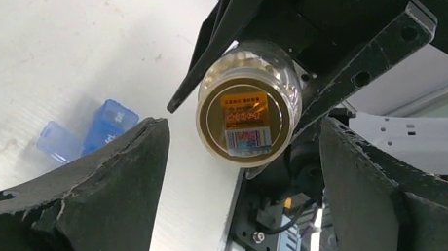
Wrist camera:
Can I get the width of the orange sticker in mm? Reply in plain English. Edge to edge, the orange sticker spans 17 millimeters.
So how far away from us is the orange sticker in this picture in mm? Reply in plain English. From the lens, the orange sticker is about 153 millimeters away.
